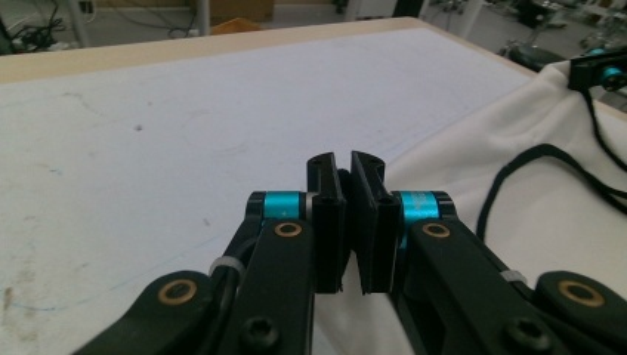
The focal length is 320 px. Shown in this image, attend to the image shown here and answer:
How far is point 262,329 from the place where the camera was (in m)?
0.049

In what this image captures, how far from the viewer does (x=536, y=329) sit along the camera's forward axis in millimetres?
47

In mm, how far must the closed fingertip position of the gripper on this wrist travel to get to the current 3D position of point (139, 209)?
129

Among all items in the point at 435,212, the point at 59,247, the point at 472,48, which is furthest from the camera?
the point at 472,48

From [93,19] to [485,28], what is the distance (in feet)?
9.769

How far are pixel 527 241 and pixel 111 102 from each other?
323mm

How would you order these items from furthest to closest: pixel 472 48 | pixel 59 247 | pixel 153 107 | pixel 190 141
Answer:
pixel 472 48
pixel 153 107
pixel 190 141
pixel 59 247

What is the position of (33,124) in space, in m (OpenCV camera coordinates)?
(-0.189, -0.035, 0.215)

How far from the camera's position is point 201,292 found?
2.21 inches

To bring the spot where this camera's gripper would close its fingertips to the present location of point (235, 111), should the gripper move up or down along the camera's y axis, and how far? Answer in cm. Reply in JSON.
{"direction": "up", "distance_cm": 6.3}

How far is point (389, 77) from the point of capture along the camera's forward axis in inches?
14.92

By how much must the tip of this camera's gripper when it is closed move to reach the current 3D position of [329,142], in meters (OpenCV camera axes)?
(0.003, -0.036, 0.148)

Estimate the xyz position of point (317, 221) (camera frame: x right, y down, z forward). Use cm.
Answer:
(0.1, 1.1, 8.4)

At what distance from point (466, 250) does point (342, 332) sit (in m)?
0.106

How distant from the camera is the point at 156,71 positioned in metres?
0.293

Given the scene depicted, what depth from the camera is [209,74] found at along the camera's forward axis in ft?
1.004

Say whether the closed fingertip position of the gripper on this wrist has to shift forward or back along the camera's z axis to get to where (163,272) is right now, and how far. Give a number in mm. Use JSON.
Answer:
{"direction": "forward", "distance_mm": 44}

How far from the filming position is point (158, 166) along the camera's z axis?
208mm

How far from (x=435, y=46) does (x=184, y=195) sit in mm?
466

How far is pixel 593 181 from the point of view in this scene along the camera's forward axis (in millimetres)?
280

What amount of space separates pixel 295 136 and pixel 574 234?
0.221 metres

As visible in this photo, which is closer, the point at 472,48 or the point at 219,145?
the point at 219,145

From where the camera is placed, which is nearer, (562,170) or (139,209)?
(139,209)

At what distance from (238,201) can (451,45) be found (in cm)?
48.7

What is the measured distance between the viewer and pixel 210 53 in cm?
34.0

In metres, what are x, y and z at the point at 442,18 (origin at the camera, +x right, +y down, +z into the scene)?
(0.974, -1.200, 2.406)

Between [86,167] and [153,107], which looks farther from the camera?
[153,107]
